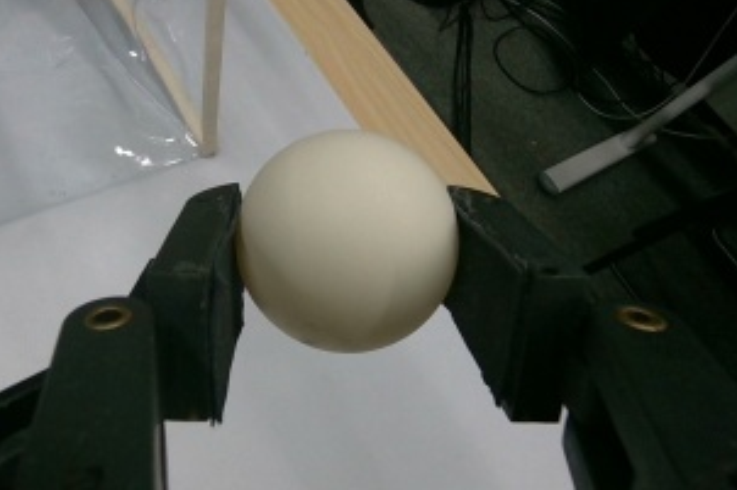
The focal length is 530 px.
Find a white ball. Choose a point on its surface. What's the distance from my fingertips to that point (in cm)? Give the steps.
Where the fingertips would meet: pixel (340, 237), depth ≈ 11.2 cm
White ball: pixel (347, 227), depth ≈ 8.4 cm
Ahead = object depth - fingertip depth = 8.4 - 11.2 = -2.8 cm
Right of the fingertips ≈ -0.1 cm
Down from the fingertips ≈ -0.4 cm
Straight-line distance = √(ahead² + right² + down²) = √((-2.8)² + (-0.1)² + (-0.4)²) = 2.8 cm
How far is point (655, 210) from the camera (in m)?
1.428
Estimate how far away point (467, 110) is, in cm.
142.2
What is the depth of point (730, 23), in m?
1.338
